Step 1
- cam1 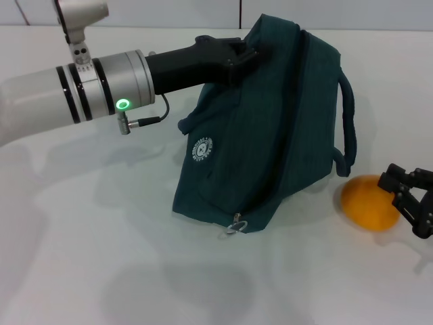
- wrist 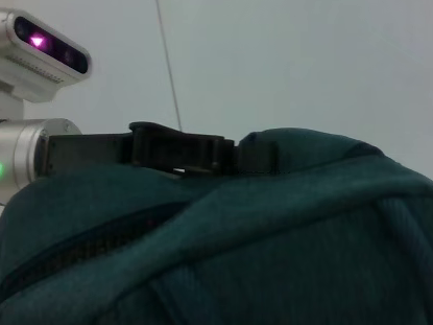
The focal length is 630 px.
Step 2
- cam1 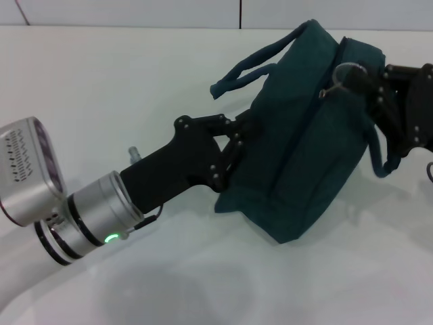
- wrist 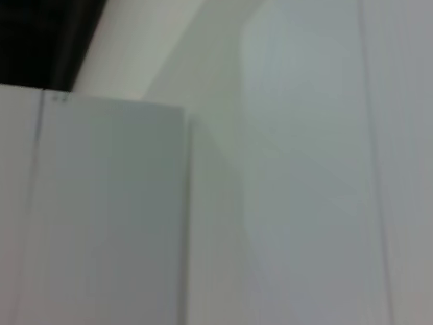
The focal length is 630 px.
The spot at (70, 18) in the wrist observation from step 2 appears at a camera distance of 3428 millimetres.
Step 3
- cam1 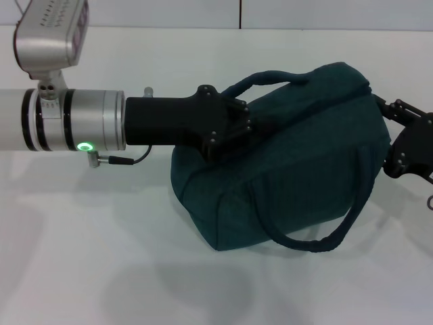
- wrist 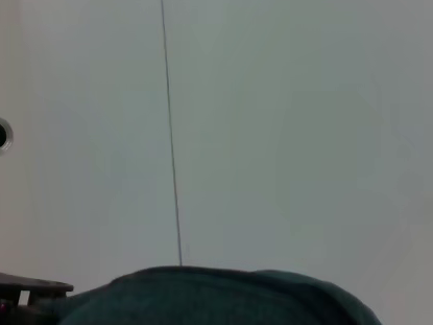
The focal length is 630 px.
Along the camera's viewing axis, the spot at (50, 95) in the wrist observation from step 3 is 940 millimetres out.
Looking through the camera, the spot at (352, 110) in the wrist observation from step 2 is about 810 millimetres away.
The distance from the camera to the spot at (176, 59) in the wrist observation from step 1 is 732 millimetres.
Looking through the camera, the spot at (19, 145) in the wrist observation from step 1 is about 410 millimetres away.
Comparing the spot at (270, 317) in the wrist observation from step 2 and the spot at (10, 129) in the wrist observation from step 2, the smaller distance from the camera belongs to the spot at (270, 317) in the wrist observation from step 2.
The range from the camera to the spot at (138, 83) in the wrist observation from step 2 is 2063 millimetres.
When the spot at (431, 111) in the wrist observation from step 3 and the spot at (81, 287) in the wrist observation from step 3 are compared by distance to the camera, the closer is the spot at (431, 111) in the wrist observation from step 3.
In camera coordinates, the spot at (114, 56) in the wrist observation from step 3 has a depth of 800 millimetres.
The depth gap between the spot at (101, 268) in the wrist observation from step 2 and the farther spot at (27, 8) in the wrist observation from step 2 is 2421 millimetres.
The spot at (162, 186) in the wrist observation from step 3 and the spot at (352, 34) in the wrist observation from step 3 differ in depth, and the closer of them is the spot at (352, 34) in the wrist observation from step 3.
